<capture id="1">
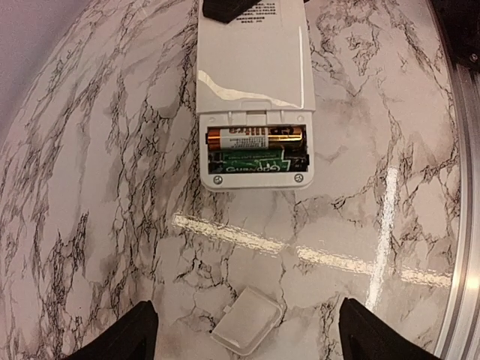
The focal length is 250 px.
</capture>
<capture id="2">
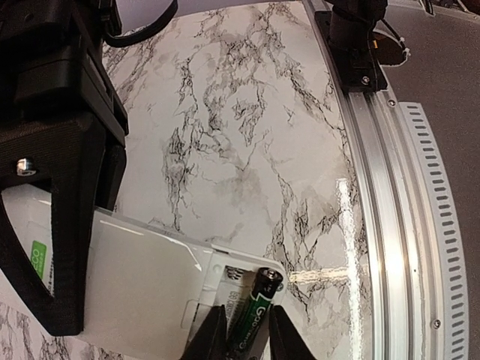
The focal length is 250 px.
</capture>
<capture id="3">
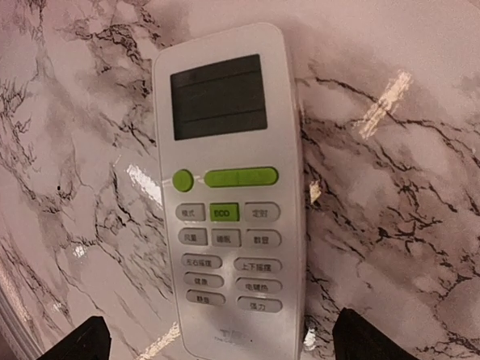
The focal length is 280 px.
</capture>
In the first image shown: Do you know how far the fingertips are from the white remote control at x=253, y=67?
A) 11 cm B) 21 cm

A

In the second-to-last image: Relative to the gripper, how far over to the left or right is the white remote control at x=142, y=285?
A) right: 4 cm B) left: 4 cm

B

